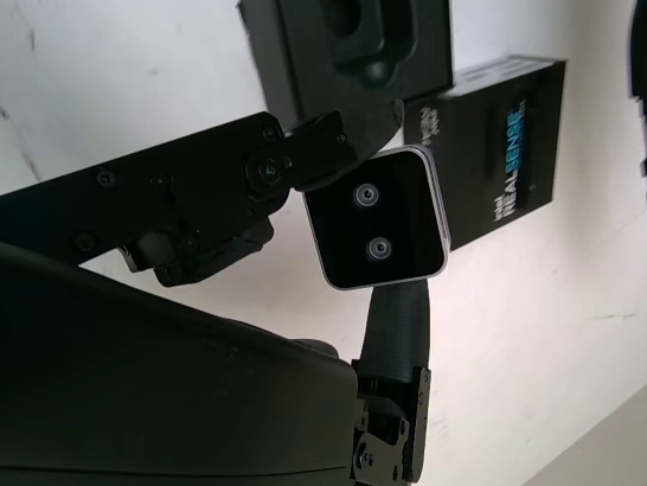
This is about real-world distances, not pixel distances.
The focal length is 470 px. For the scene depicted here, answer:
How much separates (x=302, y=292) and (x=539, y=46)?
0.215 meters

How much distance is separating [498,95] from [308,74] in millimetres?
113

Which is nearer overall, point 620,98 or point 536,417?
point 620,98

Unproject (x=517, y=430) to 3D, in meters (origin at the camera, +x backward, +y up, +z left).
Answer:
(-0.490, -0.200, -0.206)

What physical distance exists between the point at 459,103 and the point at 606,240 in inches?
10.63

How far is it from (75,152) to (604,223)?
41.1 centimetres

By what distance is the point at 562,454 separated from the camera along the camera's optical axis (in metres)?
0.588

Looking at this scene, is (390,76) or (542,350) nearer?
(390,76)

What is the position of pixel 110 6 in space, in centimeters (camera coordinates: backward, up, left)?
(-18.2, 9.3, 8.4)

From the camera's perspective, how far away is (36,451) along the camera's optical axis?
0.050 meters

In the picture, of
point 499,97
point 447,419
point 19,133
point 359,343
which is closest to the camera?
point 19,133

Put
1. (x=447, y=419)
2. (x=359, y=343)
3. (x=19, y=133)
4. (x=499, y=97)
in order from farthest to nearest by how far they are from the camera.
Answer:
(x=447, y=419) > (x=359, y=343) > (x=499, y=97) > (x=19, y=133)

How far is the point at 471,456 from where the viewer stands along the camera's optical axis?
466 millimetres

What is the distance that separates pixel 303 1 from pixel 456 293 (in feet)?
0.783

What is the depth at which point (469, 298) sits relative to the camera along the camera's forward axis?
359 millimetres

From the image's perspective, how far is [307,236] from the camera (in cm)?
27.4

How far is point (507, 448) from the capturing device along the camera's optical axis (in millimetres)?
498

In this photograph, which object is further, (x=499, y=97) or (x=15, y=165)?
(x=499, y=97)

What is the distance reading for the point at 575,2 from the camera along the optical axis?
0.957 feet

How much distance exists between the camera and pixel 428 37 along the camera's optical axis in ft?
0.697

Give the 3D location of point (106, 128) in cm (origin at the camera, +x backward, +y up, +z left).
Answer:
(-19.8, 4.9, 9.3)

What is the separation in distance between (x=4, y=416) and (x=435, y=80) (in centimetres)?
21.6

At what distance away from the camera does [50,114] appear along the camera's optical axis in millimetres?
187
